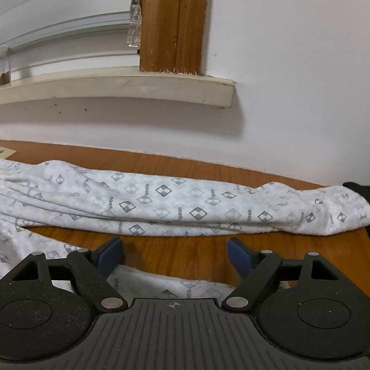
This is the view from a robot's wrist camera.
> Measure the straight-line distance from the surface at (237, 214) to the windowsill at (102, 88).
approximately 20 cm
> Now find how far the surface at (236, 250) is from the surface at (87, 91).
approximately 23 cm
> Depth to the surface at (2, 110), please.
approximately 27 cm
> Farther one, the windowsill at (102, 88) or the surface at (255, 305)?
the windowsill at (102, 88)
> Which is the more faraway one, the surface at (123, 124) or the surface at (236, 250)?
the surface at (123, 124)
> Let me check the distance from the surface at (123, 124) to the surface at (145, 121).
approximately 3 cm
